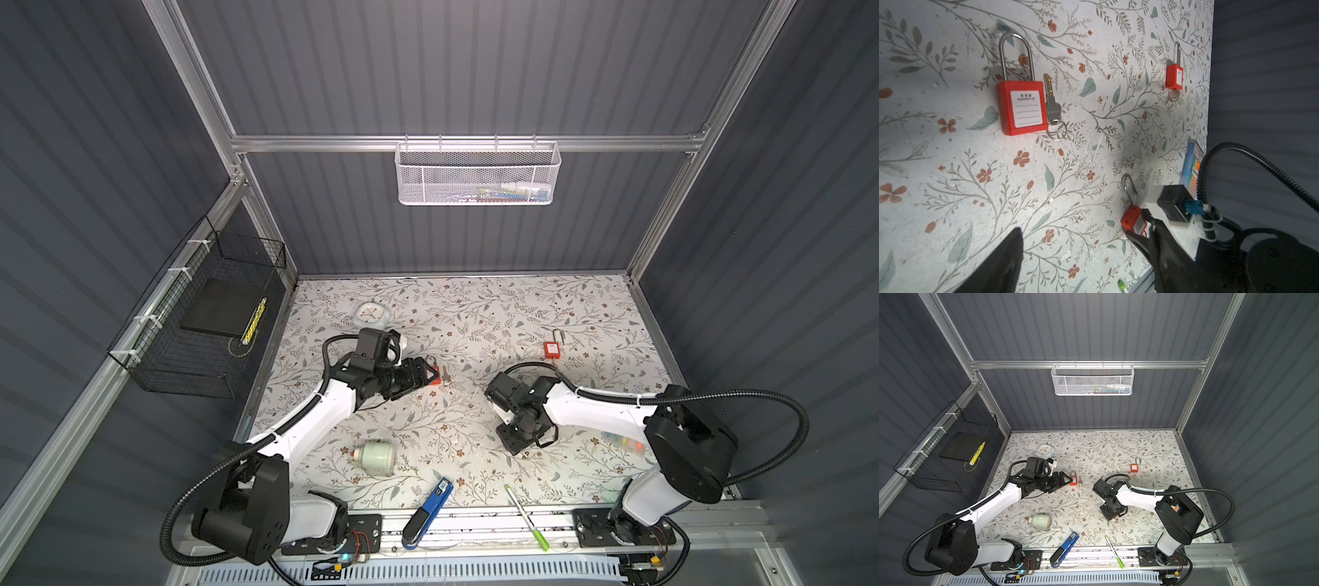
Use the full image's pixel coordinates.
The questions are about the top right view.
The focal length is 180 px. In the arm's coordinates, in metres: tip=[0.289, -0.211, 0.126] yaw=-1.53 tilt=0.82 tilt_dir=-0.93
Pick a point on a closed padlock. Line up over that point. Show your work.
Closed padlock: at (1022, 108)
Going straight down, the gripper lands at: (1009, 186)
Offset right in the image ~ 0.005 m
Offset up in the image ~ 0.071 m
Image right, in the arm's axes = (cos(yaw), sin(yaw)) = (cos(-1.53), sin(-1.53)) = (0.041, -0.999)
Image up, in the arm's axes = (-sin(yaw), cos(yaw)) = (0.999, 0.041)
Move = offset right * image right + offset up * image up = 0.005 * (0.041, -0.999) + 0.071 * (0.999, 0.041) = (0.071, -0.002) m
Goal = tip + move = (0.289, -0.211) + (0.071, -0.002) = (0.360, -0.213) m
Length of the move = sqrt(0.071**2 + (-0.002)**2) = 0.071 m
Already lined up (within 0.02 m)? 0.071 >= 0.02, so no
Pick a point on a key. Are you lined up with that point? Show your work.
Key: at (1051, 100)
Going straight down, the gripper lands at: (1009, 186)
Offset right in the image ~ 0.045 m
Offset up in the image ~ 0.083 m
Image right, in the arm's axes = (cos(yaw), sin(yaw)) = (cos(-1.53), sin(-1.53)) = (0.041, -0.999)
Image up, in the arm's axes = (-sin(yaw), cos(yaw)) = (0.999, 0.041)
Move = offset right * image right + offset up * image up = 0.045 * (0.041, -0.999) + 0.083 * (0.999, 0.041) = (0.085, -0.042) m
Goal = tip + move = (0.289, -0.211) + (0.085, -0.042) = (0.374, -0.253) m
Length of the move = sqrt(0.085**2 + (-0.042)**2) = 0.095 m
Lined up (within 0.02 m)? 0.095 >= 0.02, so no
